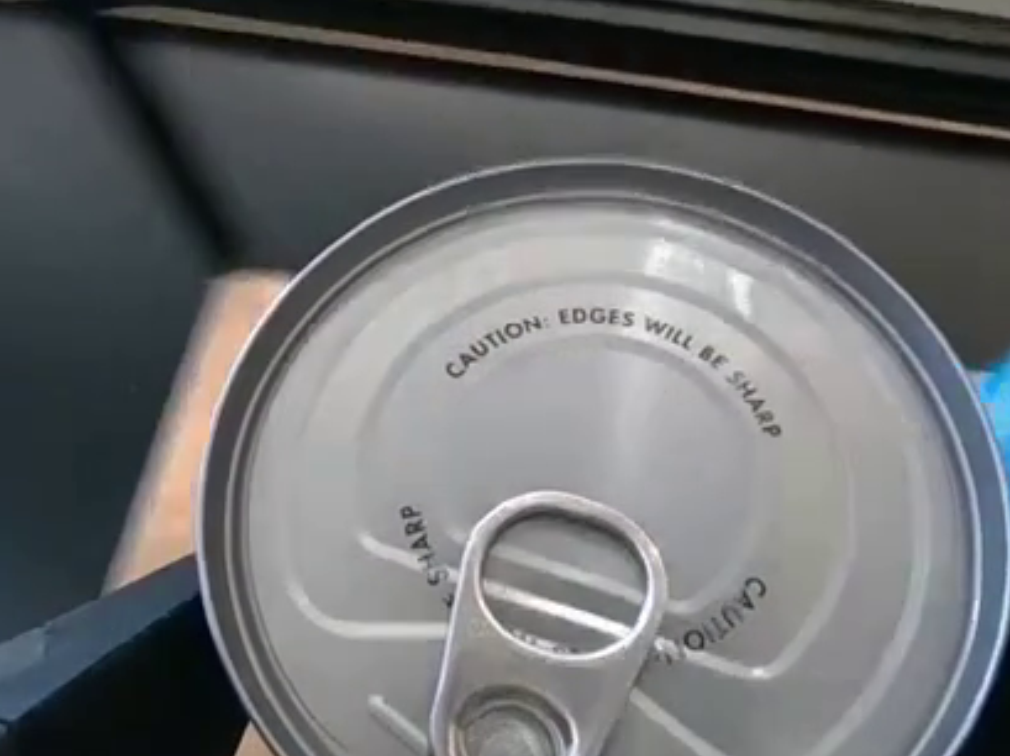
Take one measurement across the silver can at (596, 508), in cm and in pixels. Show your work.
Physical span ≈ 8.2 cm
Edges: (203, 508), (1008, 508)
Apparent span = 1008 - 203 = 805 px
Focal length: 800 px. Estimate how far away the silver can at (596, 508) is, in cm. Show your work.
Depth = focal length · physical span / apparent span = 800 · 8.2 / 805 = 8.1 cm
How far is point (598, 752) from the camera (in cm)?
7.3
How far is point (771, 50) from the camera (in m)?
0.245
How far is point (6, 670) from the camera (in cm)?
6.5
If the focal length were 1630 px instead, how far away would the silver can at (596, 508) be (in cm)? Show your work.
Depth = focal length · physical span / apparent span = 1630 · 8.2 / 805 = 16.6 cm
